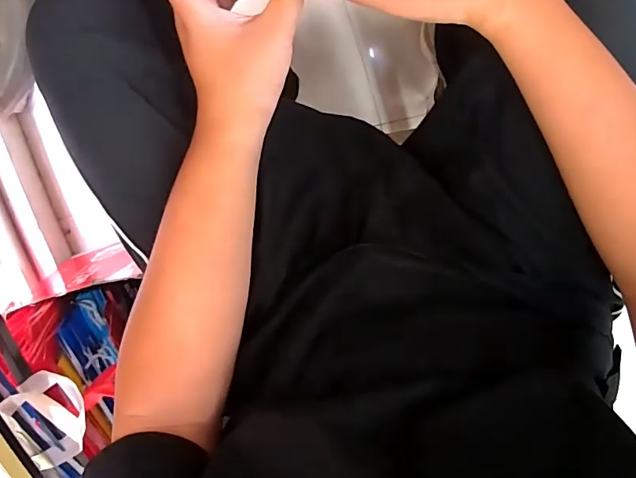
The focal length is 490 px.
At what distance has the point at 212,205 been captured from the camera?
32.2 centimetres

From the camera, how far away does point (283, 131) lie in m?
0.393

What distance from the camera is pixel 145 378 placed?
1.068 feet

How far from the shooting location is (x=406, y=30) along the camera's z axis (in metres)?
0.832

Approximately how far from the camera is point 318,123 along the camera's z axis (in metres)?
0.414

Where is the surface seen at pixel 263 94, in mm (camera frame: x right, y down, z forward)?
(-35, -98, 314)

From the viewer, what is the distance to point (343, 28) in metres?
0.868

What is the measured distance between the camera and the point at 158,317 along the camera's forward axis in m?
0.327

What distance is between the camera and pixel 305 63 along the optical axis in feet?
2.902

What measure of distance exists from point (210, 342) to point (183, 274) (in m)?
0.052

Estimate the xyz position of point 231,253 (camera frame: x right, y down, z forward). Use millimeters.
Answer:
(-61, 10, 335)

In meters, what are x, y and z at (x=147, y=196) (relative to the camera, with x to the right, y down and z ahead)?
(-0.132, -0.034, 0.359)

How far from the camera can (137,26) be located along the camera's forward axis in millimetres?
339
